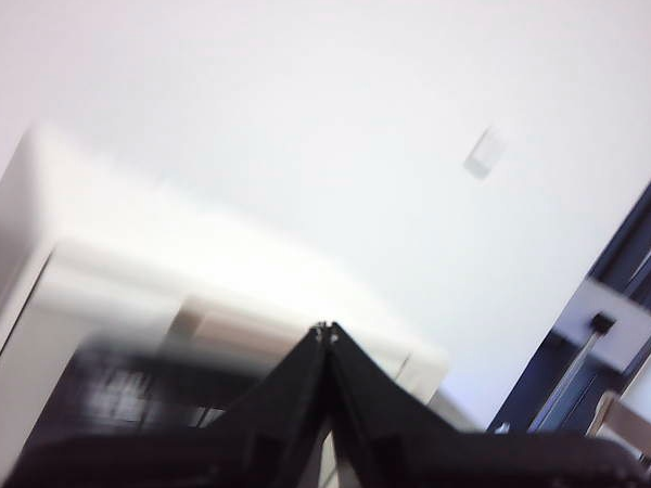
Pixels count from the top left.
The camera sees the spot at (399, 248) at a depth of 101.4 centimetres.
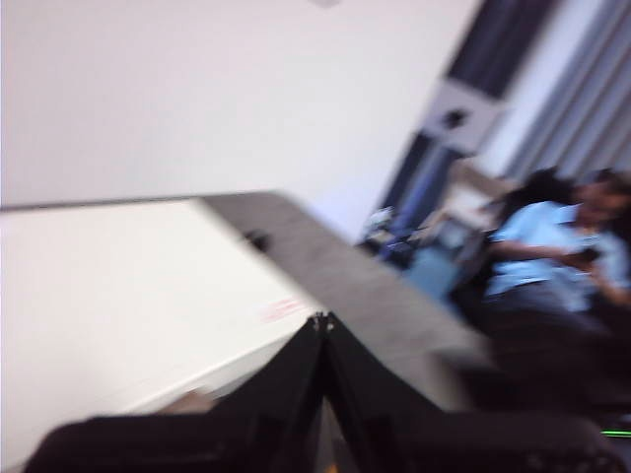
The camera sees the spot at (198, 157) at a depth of 81.4 centimetres.
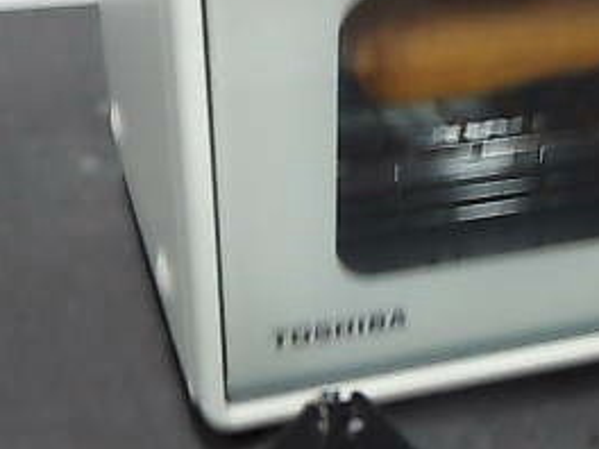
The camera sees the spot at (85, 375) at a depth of 36.8 centimetres.
